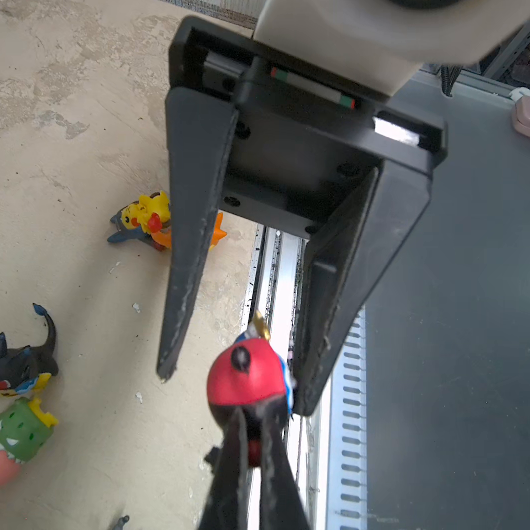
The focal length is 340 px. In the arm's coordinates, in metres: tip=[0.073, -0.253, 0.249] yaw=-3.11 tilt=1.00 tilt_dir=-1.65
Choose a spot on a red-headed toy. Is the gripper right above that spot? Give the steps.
Red-headed toy: at (248, 375)
Spot straight below the gripper: (211, 455)
Gap right in the picture ≈ -0.004 m
Gap up in the picture ≈ 0.015 m
Picture right, in the arm's axes = (cos(yaw), sin(yaw)) = (cos(-3.11), sin(-3.11)) = (-1.000, -0.032)
Picture up, in the arm's axes = (-sin(yaw), cos(yaw)) = (0.032, -1.000)
Move = gap right * picture right + gap up * picture up = -0.004 * (-1.000, -0.032) + 0.015 * (0.032, -1.000) = (0.004, -0.015) m
Goal = tip + move = (0.073, -0.253) + (0.004, -0.015) = (0.077, -0.268) m
Distance to move = sqrt(0.004^2 + (-0.015)^2) = 0.016 m
Lined up (within 0.02 m)? 0.016 < 0.02, so yes
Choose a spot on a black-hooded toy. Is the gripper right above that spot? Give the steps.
Black-hooded toy: at (17, 363)
Spot straight below the gripper: (211, 455)
Gap right in the picture ≈ -0.150 m
Gap up in the picture ≈ 0.057 m
Picture right, in the arm's axes = (cos(yaw), sin(yaw)) = (cos(-3.11), sin(-3.11)) = (-1.000, -0.032)
Picture up, in the arm's axes = (-sin(yaw), cos(yaw)) = (0.032, -1.000)
Move = gap right * picture right + gap up * picture up = -0.150 * (-1.000, -0.032) + 0.057 * (0.032, -1.000) = (0.152, -0.052) m
Goal = tip + move = (0.073, -0.253) + (0.152, -0.052) = (0.225, -0.305) m
Distance to move = sqrt(0.152^2 + (-0.052)^2) = 0.161 m
Lined up (within 0.02 m)? 0.161 >= 0.02, so no
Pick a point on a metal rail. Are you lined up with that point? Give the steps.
Metal rail: at (279, 271)
Spot straight below the gripper: (211, 455)
Gap right in the picture ≈ 0.070 m
Gap up in the picture ≈ 0.176 m
Picture right, in the arm's axes = (cos(yaw), sin(yaw)) = (cos(-3.11), sin(-3.11)) = (-1.000, -0.032)
Picture up, in the arm's axes = (-sin(yaw), cos(yaw)) = (0.032, -1.000)
Move = gap right * picture right + gap up * picture up = 0.070 * (-1.000, -0.032) + 0.176 * (0.032, -1.000) = (-0.064, -0.178) m
Goal = tip + move = (0.073, -0.253) + (-0.064, -0.178) = (0.009, -0.431) m
Distance to move = sqrt((-0.064)^2 + (-0.178)^2) = 0.189 m
Lined up (within 0.02 m)? 0.189 >= 0.02, so no
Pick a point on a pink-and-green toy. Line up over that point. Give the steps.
Pink-and-green toy: at (0, 447)
Spot straight below the gripper: (211, 455)
Gap right in the picture ≈ -0.153 m
Gap up in the picture ≈ 0.005 m
Picture right, in the arm's axes = (cos(yaw), sin(yaw)) = (cos(-3.11), sin(-3.11)) = (-1.000, -0.032)
Picture up, in the arm's axes = (-sin(yaw), cos(yaw)) = (0.032, -1.000)
Move = gap right * picture right + gap up * picture up = -0.153 * (-1.000, -0.032) + 0.005 * (0.032, -1.000) = (0.153, 0.000) m
Goal = tip + move = (0.073, -0.253) + (0.153, 0.000) = (0.226, -0.253) m
Distance to move = sqrt(0.153^2 + 0.000^2) = 0.153 m
Lined up before moving (within 0.02 m)? 0.153 >= 0.02, so no
